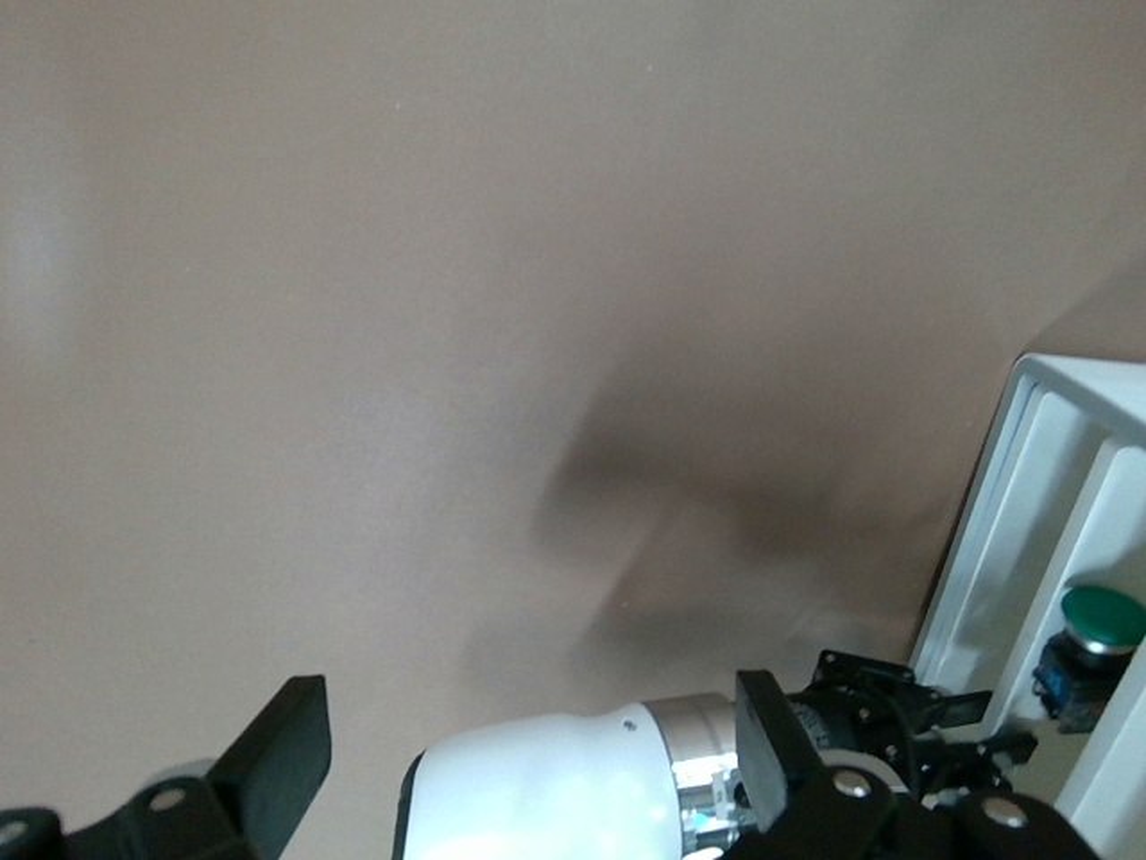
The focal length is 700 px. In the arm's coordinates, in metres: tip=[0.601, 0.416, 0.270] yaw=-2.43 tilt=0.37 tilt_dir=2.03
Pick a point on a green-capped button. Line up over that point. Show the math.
Green-capped button: at (1103, 617)
Where the gripper would land: (597, 325)
Error right in the picture ~ 0.253 m
Error up in the picture ~ -0.107 m
Picture right, in the arm's axes = (cos(yaw), sin(yaw)) = (cos(-2.43), sin(-2.43)) = (-0.757, -0.653)
Picture up, in the arm's axes = (-sin(yaw), cos(yaw)) = (0.653, -0.757)
Move = error right * picture right + error up * picture up = 0.253 * (-0.757, -0.653) + (-0.107) * (0.653, -0.757) = (-0.261, -0.084) m
New position = tip + move = (0.601, 0.416) + (-0.261, -0.084) = (0.340, 0.332) m
Distance to move = sqrt((-0.261)**2 + (-0.084)**2) = 0.274 m
Lined up to begin with (within 0.02 m)? 0.274 >= 0.02, so no
